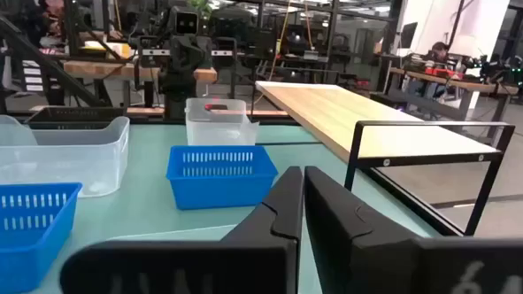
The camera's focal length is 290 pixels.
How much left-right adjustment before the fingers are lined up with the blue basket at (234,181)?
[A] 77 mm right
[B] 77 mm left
B
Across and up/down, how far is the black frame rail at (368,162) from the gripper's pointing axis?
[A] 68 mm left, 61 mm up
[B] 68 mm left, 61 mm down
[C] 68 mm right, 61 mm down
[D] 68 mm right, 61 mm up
C
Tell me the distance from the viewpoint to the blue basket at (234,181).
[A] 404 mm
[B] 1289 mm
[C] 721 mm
A
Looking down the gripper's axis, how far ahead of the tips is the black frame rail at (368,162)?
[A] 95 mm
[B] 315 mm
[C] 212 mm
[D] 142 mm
D
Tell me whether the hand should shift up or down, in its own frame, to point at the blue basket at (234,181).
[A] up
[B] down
B
